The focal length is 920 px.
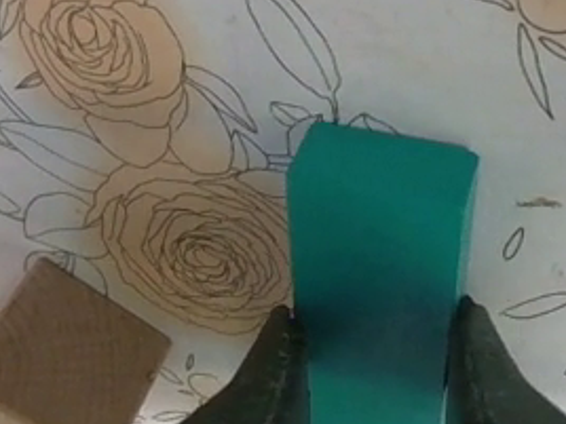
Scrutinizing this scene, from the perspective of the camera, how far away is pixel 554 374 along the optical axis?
0.154m

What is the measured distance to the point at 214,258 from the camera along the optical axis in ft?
0.528

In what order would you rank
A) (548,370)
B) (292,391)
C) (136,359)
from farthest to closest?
(136,359) → (548,370) → (292,391)

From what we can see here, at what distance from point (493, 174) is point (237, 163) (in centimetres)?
4.0

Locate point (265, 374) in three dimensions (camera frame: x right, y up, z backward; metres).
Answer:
(-0.002, -0.020, -0.112)

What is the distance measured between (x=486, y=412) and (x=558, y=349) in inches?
2.31

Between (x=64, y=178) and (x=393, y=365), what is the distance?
64 mm

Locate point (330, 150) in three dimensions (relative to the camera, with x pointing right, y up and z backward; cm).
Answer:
(0.7, 0.9, -13.0)

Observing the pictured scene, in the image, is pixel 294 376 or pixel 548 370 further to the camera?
pixel 548 370

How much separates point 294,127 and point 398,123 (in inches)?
0.63

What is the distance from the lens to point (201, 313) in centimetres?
17.2

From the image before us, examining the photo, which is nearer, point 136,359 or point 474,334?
point 474,334

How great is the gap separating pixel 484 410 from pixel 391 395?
5.4 centimetres

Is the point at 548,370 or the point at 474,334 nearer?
the point at 474,334

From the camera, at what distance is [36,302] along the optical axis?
16.9cm

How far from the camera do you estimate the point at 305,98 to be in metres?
0.132

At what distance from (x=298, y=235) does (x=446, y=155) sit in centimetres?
2.4

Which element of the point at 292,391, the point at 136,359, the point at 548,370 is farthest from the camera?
the point at 136,359

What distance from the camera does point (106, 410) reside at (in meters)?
0.166

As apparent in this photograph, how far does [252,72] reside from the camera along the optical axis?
0.434ft

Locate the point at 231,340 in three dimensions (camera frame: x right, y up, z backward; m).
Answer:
(-0.009, -0.024, -0.175)

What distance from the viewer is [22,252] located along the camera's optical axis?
176 millimetres

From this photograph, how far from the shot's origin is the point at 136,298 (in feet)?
0.573
